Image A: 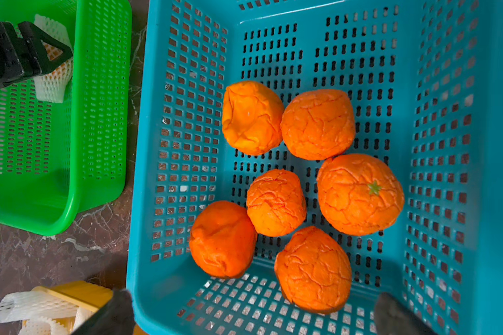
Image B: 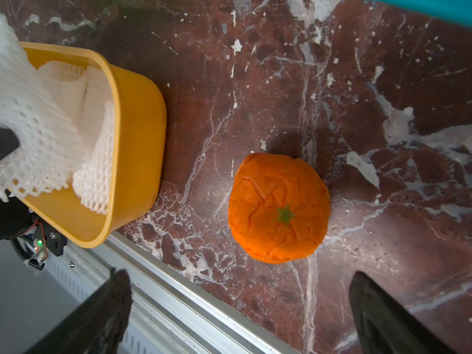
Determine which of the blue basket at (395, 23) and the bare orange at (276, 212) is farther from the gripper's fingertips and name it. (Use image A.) the blue basket
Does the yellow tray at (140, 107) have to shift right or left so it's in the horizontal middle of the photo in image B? right
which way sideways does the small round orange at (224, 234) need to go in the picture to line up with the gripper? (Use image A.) right
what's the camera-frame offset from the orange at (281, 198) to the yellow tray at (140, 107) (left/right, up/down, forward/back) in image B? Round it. left: 11 centimetres, up: 6 centimetres, forward: 7 centimetres
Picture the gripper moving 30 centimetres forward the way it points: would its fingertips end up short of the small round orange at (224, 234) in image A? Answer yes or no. no
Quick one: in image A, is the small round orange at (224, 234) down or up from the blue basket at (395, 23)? down
